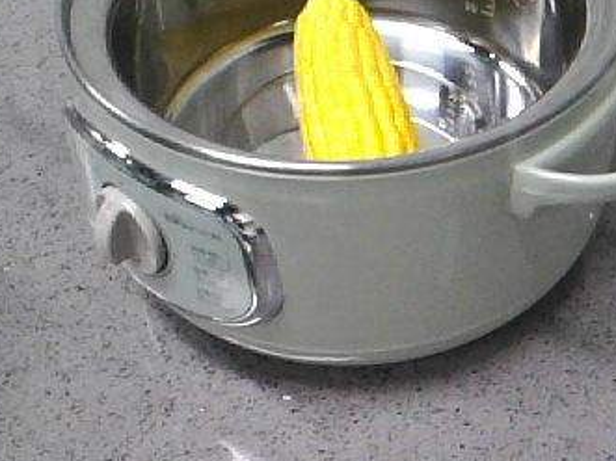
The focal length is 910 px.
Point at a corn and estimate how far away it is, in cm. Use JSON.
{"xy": [356, 118], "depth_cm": 39.4}
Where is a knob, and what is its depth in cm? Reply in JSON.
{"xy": [129, 238], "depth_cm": 36.3}
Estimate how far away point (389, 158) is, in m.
0.316
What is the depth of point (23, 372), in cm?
42.9
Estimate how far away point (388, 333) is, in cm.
37.6
